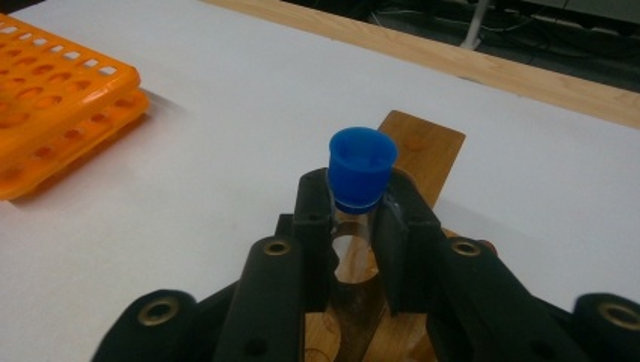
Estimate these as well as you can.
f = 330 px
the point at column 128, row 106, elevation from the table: 2 centimeters.
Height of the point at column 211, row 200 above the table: 0 centimeters.
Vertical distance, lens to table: 18 centimeters.
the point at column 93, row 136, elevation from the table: 2 centimeters.
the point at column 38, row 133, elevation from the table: 4 centimeters.
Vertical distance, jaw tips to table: 9 centimeters.
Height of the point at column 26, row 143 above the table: 4 centimeters.
